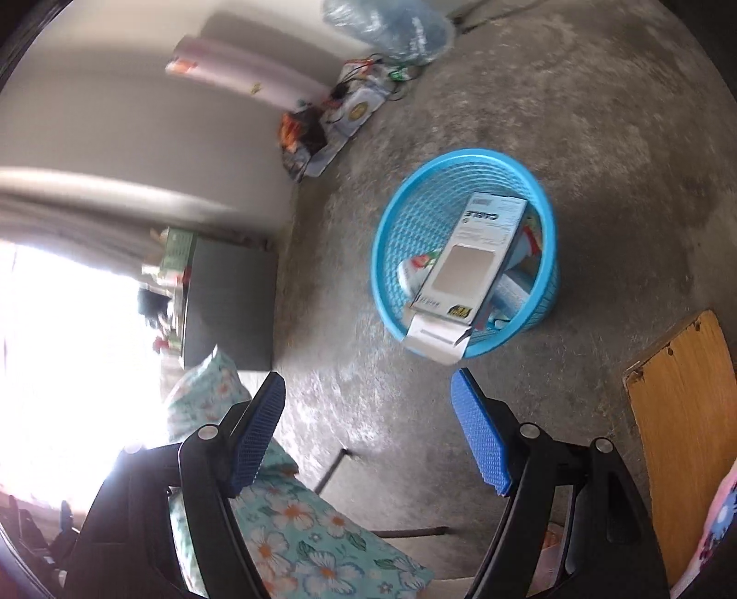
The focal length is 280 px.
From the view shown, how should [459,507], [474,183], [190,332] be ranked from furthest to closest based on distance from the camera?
1. [190,332]
2. [459,507]
3. [474,183]

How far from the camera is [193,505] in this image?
1.82 inches

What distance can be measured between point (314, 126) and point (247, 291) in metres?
0.746

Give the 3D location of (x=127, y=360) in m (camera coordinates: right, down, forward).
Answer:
(-1.977, 0.465, 1.724)

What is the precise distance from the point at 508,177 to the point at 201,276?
3.787ft

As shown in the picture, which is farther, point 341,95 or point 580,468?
point 341,95

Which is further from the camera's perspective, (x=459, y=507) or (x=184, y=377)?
(x=184, y=377)

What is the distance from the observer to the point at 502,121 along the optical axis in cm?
46.6

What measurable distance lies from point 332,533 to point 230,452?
32.3 cm

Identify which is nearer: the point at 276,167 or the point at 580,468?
the point at 580,468

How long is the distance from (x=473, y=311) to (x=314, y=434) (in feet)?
2.603

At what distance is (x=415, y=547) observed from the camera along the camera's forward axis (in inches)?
19.16

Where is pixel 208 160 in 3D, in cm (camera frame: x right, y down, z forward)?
(-68.0, -62.6, 98.4)

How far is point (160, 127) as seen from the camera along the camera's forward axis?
82.1cm

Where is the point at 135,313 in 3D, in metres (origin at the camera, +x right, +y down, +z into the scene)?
(-1.365, 0.049, 1.284)

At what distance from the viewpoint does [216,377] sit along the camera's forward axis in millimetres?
586

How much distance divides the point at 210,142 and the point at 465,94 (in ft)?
3.481

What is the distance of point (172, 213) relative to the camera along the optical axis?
3.456 ft

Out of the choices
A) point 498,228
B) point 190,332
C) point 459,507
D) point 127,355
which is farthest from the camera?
point 127,355

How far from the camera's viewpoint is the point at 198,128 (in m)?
0.942

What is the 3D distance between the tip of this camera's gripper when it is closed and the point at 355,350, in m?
0.636

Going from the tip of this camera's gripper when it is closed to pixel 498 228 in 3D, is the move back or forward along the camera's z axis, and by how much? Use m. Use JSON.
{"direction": "forward", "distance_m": 0.153}

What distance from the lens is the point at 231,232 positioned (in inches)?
48.22

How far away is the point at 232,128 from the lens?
41.30 inches

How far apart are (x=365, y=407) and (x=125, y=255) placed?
4.405ft

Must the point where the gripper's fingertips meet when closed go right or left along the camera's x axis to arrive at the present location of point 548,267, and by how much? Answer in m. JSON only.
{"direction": "right", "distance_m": 0.155}

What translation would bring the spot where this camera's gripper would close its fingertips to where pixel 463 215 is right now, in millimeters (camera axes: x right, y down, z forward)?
(118, -145, 192)
